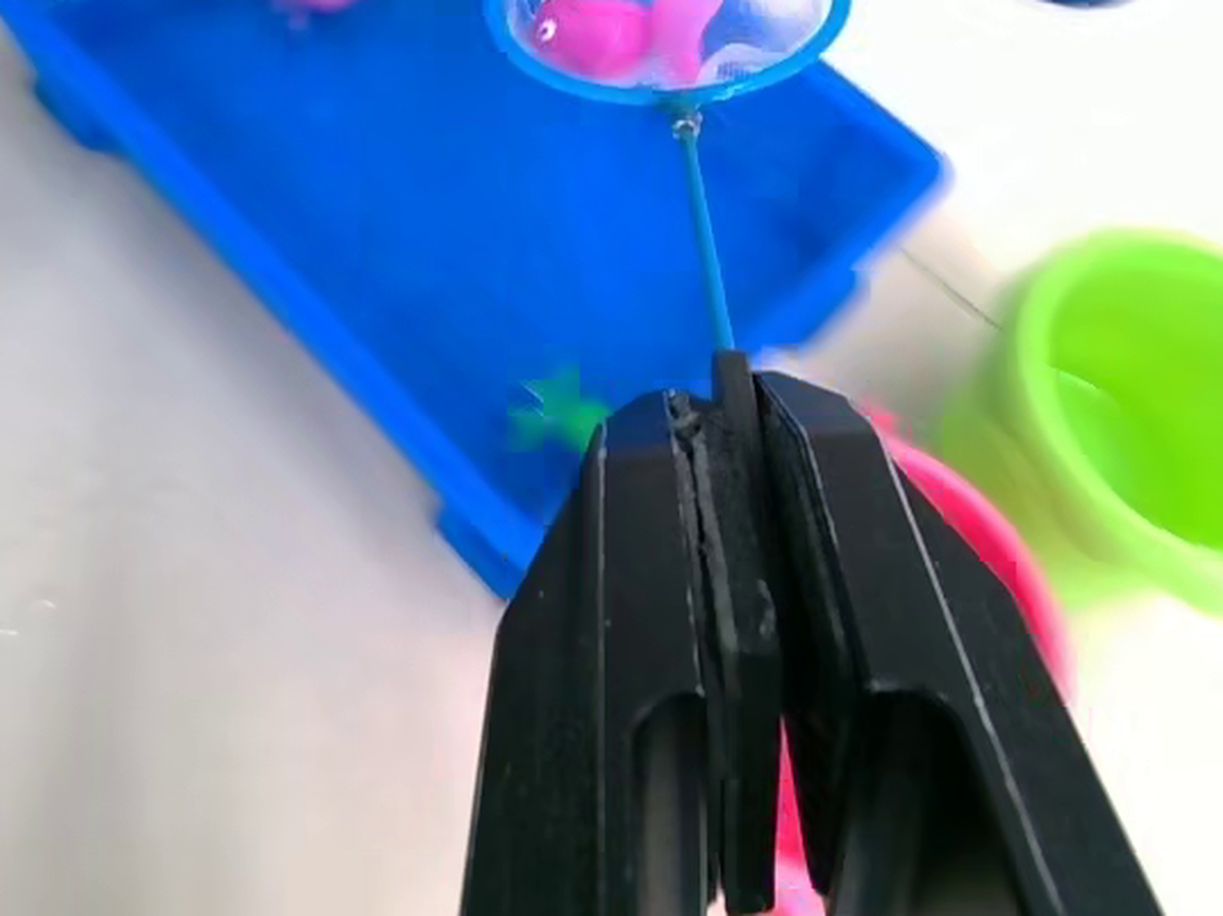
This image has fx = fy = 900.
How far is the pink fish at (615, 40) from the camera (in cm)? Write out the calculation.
Real span ≈ 3.7 cm
Edges: (545, 58), (715, 15)
Span in the image = √((715 − 545)² + (58 − 15)²) = 175 px
Depth = focal length × real span ÷ span in the image = 900 × 3.7 ÷ 175 = 19.0 cm
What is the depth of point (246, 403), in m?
0.304
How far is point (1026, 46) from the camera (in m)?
0.447
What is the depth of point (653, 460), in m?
0.073
